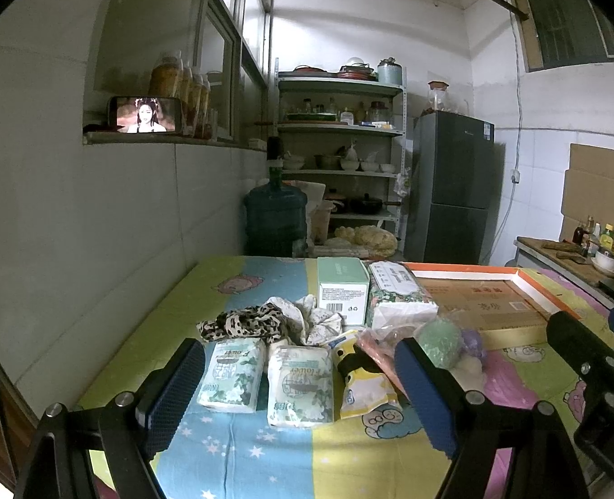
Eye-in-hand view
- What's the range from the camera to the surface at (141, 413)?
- 5.8 centimeters.
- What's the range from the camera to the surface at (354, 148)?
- 218.4 centimeters.
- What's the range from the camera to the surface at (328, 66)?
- 204.0 centimeters.
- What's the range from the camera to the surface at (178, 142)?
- 48.2 centimeters.
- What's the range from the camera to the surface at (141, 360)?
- 26.8 centimeters.
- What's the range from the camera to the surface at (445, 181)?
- 183.4 centimeters.
